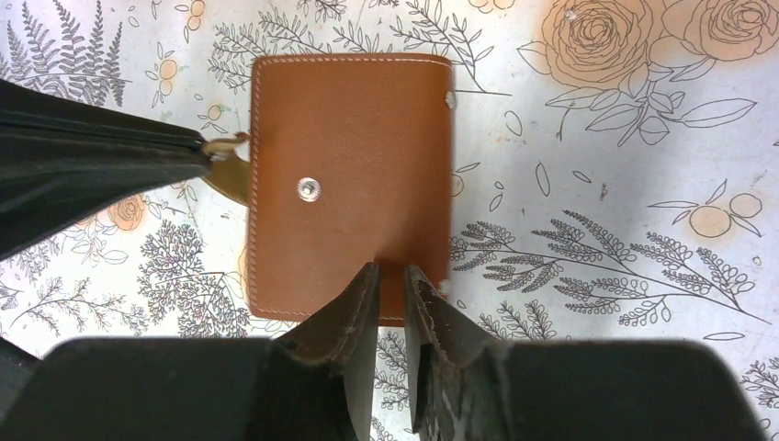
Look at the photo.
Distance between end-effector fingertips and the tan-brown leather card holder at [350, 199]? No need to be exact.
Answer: around 0.03 metres
